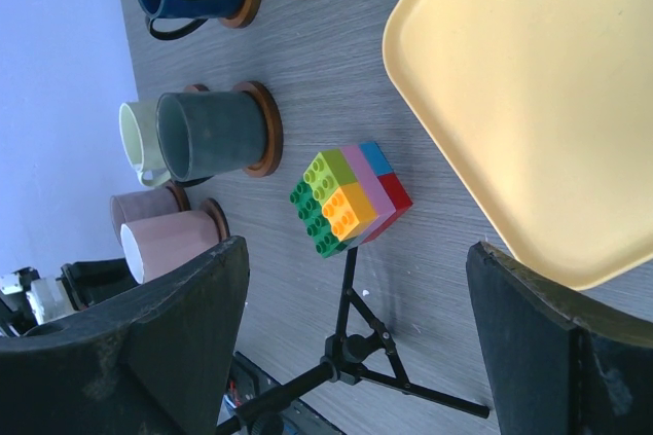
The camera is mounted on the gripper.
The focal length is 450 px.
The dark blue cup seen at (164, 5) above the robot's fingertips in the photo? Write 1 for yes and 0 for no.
1.
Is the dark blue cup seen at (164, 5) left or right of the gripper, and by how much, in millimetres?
Left 184 mm.
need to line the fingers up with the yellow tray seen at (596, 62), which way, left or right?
Right.
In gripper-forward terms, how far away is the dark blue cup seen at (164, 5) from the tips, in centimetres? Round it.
32 cm.
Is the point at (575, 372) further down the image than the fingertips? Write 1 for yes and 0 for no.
1.
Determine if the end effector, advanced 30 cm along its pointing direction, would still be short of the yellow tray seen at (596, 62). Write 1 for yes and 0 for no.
0
